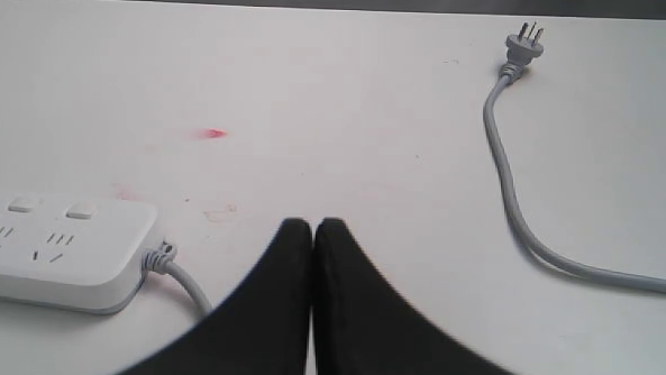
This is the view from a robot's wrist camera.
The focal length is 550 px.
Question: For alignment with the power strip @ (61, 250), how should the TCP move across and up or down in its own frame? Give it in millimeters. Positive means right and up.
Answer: (-141, -104)

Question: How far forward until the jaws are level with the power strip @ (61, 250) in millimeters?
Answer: 179

